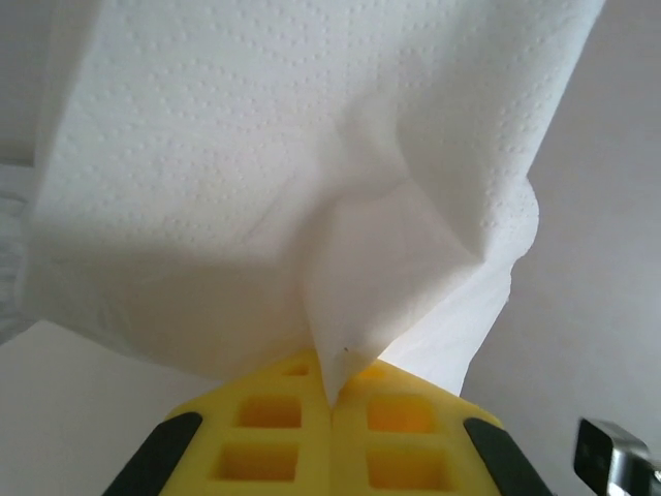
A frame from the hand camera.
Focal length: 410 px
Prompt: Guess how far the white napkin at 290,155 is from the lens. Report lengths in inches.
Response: 3.4 in

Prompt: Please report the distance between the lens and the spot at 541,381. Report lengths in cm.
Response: 60.4 cm

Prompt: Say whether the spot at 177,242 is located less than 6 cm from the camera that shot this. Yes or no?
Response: no

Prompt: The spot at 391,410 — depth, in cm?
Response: 7.1 cm

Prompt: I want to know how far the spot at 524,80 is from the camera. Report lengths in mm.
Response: 76 mm

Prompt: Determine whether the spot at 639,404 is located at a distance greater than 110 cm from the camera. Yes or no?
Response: no

